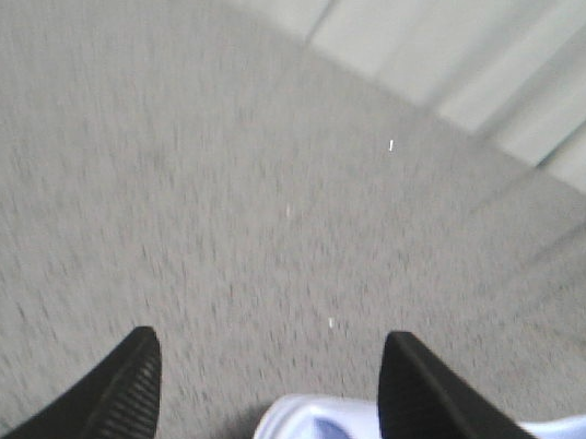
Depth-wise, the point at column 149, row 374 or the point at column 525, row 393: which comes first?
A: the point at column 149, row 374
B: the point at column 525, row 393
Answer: A
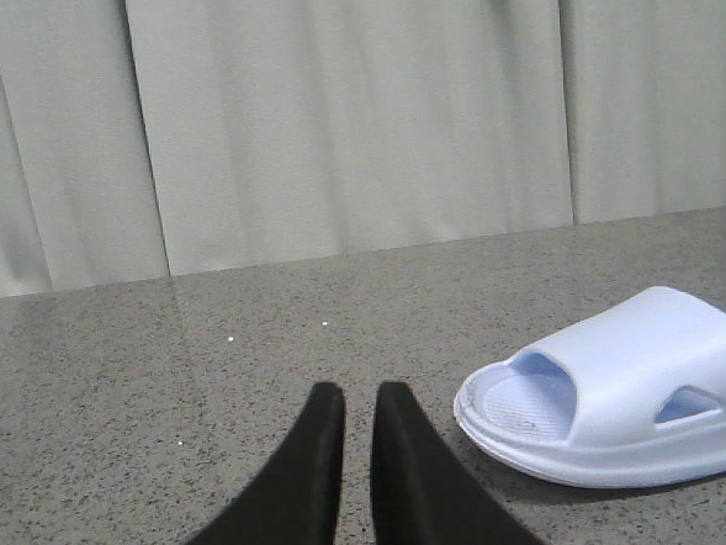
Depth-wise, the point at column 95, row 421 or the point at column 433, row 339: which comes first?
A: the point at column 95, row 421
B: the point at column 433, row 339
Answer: A
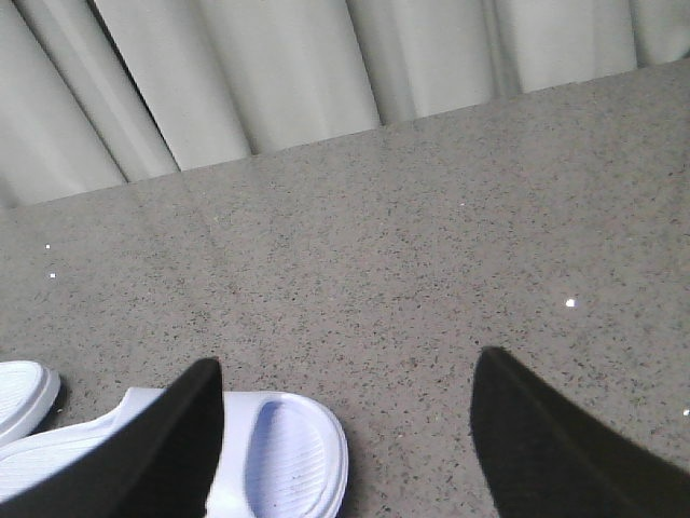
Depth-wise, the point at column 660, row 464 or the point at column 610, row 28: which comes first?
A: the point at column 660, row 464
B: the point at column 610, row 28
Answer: A
